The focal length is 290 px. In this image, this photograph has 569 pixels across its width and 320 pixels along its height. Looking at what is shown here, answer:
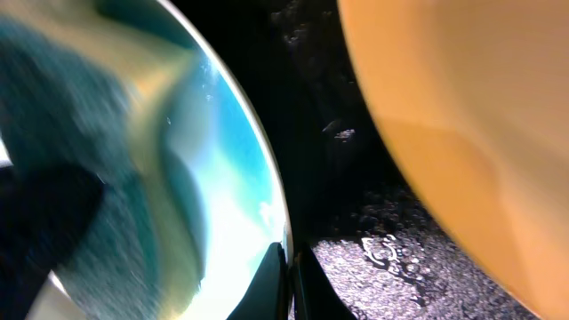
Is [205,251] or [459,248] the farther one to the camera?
[205,251]

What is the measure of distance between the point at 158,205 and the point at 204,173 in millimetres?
21

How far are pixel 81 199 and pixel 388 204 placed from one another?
9.8cm

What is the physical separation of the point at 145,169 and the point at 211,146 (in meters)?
0.023

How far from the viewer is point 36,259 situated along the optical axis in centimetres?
8.6

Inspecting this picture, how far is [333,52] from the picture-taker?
0.080 metres

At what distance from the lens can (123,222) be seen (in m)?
0.099

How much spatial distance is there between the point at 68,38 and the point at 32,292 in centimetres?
7.6

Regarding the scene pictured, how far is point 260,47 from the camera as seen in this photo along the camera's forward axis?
0.287ft

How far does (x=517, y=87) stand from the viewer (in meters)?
0.064

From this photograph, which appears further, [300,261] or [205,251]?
[205,251]

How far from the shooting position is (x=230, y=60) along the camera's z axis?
3.61 inches

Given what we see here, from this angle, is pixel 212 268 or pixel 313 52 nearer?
pixel 313 52

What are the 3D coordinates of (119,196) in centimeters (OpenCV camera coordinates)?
(-5.4, 1.2, 9.6)

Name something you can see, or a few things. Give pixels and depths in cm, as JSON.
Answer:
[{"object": "large round glossy black tray", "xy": [310, 116], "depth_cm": 8.9}]

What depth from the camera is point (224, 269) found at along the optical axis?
0.349 ft

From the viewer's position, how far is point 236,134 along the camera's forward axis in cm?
9.2

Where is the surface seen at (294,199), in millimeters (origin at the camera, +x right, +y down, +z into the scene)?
(5, 14, 102)
